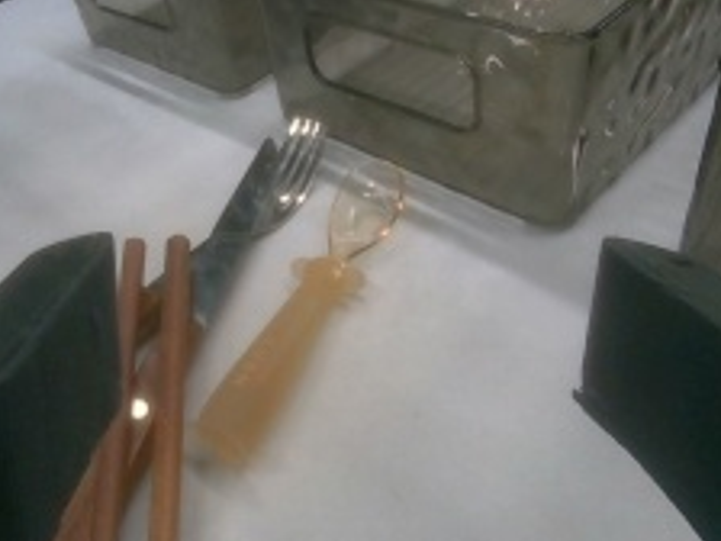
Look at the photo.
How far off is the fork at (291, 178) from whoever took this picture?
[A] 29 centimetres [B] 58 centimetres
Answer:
[A]
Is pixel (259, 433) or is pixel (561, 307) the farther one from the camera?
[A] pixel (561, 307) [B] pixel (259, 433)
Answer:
[A]
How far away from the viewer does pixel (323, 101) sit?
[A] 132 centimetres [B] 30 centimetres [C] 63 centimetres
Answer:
[B]
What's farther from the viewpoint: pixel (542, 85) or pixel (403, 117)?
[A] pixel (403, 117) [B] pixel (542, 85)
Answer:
[A]
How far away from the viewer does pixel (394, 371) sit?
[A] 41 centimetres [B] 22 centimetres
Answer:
[B]
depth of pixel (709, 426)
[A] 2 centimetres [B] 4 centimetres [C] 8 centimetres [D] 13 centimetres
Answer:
[C]
